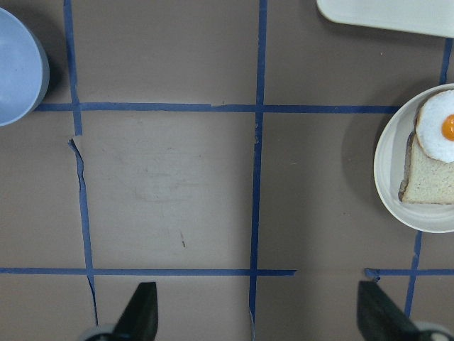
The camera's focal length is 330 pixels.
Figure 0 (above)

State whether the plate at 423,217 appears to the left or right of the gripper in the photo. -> right
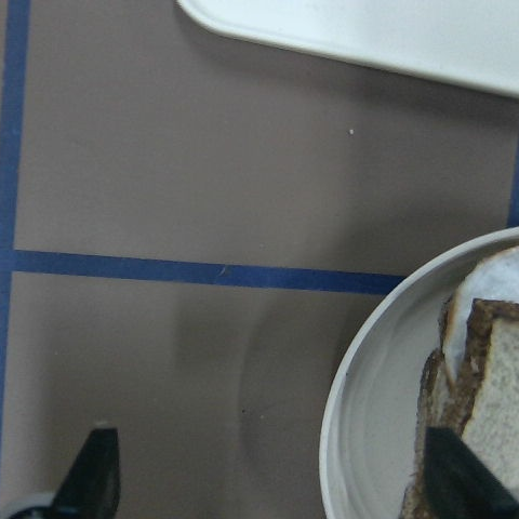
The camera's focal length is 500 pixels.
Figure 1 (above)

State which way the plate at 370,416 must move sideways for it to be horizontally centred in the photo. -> left
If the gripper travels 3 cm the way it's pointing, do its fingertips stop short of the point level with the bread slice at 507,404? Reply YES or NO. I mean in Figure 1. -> YES
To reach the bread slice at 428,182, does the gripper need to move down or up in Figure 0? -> up
